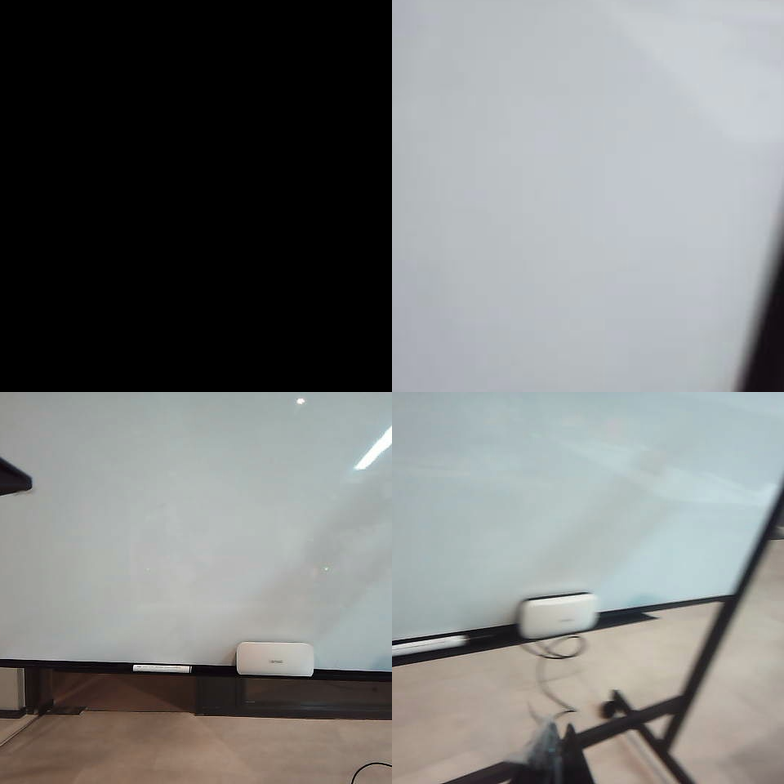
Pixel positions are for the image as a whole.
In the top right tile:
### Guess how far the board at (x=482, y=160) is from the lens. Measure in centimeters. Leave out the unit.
32.9

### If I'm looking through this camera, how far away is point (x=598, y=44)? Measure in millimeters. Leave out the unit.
313

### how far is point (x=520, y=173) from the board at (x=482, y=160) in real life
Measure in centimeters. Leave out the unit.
2.0

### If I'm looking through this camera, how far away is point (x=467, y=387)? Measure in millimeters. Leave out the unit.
393

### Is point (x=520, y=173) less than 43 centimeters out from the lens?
yes

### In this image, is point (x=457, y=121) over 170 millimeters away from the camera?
yes

